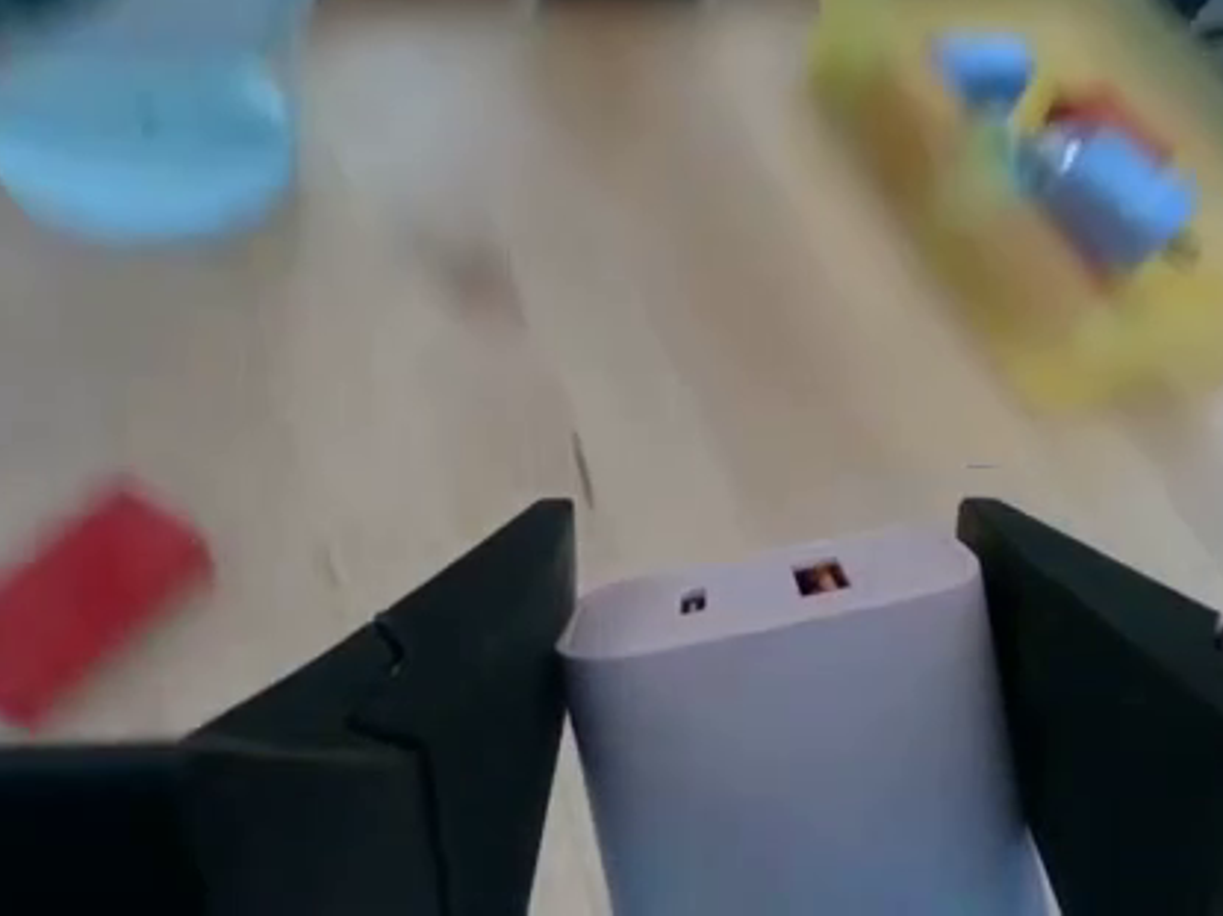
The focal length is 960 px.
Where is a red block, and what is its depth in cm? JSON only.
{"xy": [69, 605], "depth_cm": 25.5}
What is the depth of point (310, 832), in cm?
4.6
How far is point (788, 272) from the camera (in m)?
0.420
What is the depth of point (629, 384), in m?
0.363
